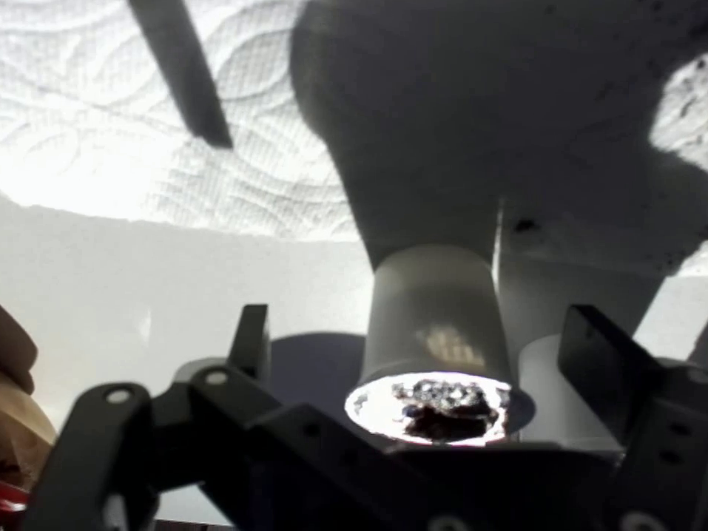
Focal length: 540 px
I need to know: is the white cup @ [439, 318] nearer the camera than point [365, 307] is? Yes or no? Yes.
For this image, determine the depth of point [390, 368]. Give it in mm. Around 139 millimetres.
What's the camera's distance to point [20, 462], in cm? The camera is 20.6 centimetres from point [20, 462].
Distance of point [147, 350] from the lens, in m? Around 0.233 metres.
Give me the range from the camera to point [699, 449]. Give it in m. Around 0.091 metres.
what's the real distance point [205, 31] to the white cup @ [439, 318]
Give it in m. Looks like 0.088 metres.
